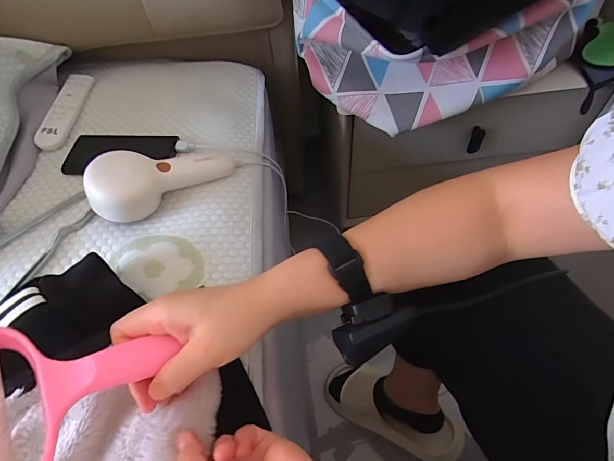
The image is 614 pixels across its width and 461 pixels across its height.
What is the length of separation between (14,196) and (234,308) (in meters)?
0.400

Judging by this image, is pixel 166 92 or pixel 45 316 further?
pixel 166 92

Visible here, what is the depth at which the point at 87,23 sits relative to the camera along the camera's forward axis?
1.952 ft

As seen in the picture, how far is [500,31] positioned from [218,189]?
1.312ft

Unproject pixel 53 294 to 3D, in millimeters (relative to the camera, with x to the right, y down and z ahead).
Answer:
(-233, 59, 354)

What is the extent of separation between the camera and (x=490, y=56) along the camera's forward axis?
0.536m

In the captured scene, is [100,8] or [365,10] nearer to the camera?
[365,10]

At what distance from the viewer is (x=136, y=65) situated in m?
0.661

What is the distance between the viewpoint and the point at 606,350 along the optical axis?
0.406 m

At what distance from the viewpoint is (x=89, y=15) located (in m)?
0.584

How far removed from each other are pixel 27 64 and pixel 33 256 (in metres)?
0.299

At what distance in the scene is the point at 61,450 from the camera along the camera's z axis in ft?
0.931

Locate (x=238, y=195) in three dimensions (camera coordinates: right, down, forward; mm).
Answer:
(-87, -44, 485)

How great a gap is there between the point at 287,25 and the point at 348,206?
374 mm

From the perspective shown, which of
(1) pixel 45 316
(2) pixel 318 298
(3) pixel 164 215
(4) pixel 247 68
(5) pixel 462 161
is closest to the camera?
(2) pixel 318 298

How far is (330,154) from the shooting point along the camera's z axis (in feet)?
3.295

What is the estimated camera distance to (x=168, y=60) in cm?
67.3

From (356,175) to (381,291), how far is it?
0.461 m

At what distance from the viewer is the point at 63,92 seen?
578 mm

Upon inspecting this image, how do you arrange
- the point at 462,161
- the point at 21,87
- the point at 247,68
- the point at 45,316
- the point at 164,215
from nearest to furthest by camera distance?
1. the point at 45,316
2. the point at 164,215
3. the point at 21,87
4. the point at 247,68
5. the point at 462,161

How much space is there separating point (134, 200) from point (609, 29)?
72.2 centimetres

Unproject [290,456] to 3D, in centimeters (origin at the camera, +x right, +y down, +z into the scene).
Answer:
(-1.1, 14.9, 25.4)
